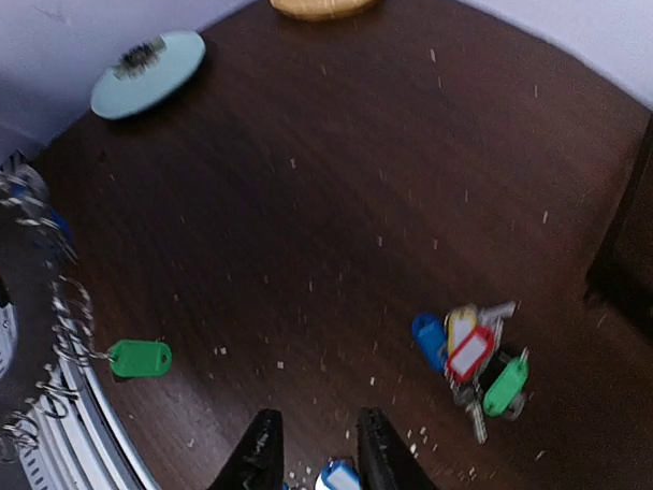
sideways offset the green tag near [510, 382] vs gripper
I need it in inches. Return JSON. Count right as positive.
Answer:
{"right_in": 5.7}
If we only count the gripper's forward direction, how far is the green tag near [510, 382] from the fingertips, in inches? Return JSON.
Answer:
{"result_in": 4.0}
